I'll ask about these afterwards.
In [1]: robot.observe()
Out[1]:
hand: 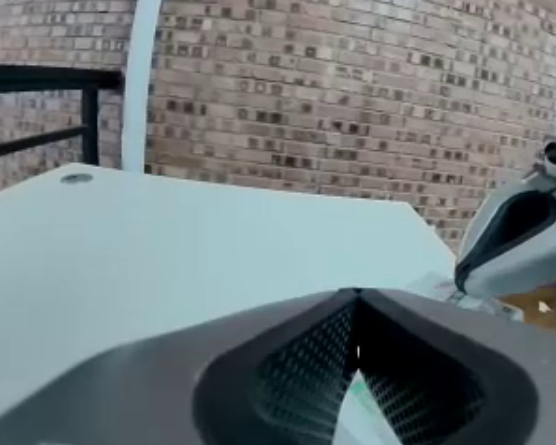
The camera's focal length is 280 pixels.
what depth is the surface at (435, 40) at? 94.0 cm
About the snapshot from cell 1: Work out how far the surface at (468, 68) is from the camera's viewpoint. 96.8 cm
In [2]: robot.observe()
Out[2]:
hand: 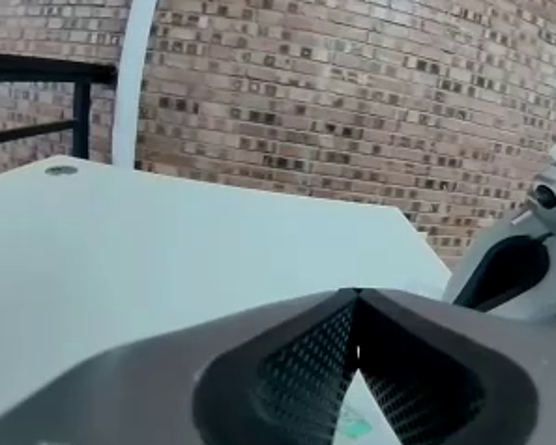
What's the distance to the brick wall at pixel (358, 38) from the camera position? 98.5 cm
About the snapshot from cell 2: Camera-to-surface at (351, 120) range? 113.6 cm
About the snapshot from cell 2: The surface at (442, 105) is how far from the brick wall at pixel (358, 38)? 50.3 cm
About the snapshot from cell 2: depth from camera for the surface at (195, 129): 122.1 cm
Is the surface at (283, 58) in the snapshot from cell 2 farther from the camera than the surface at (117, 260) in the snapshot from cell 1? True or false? true
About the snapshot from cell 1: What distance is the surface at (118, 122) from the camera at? 125.8 cm
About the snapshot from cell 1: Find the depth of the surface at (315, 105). 113.5 cm
